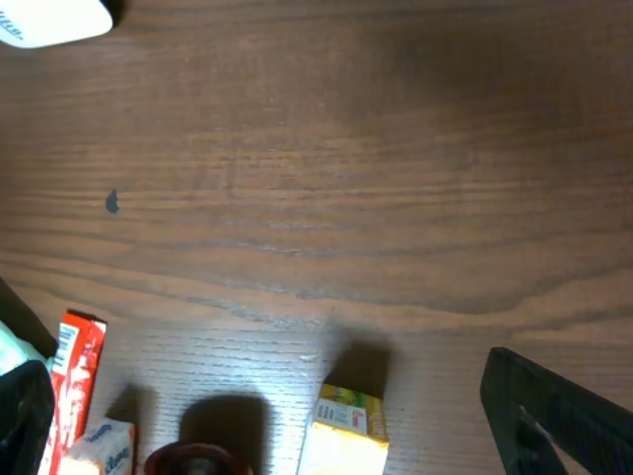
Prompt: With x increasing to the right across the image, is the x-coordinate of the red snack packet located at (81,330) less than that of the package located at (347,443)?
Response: yes

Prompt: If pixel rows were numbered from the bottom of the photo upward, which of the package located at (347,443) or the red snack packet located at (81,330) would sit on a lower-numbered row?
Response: the package

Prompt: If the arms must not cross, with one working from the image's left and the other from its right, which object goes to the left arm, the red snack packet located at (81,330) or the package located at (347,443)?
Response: the red snack packet

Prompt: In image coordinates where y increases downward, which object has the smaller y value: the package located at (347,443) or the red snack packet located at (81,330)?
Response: the red snack packet

